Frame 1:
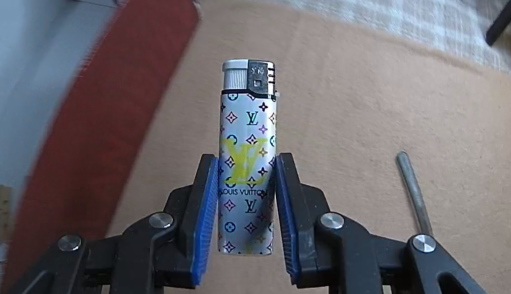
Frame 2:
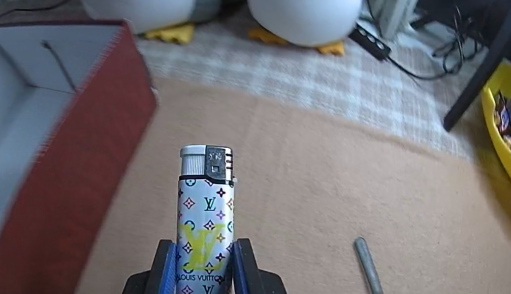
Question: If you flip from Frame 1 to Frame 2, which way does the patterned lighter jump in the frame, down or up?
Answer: down

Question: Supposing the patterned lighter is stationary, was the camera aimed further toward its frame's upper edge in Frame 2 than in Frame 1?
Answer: yes

